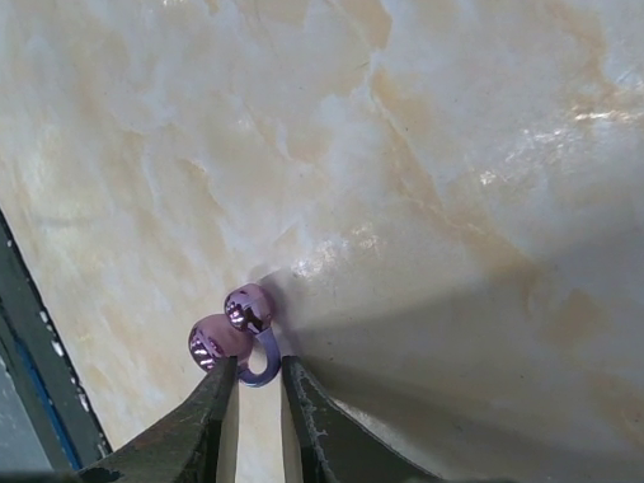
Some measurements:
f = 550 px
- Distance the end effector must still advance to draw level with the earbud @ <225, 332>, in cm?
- About 0.7cm
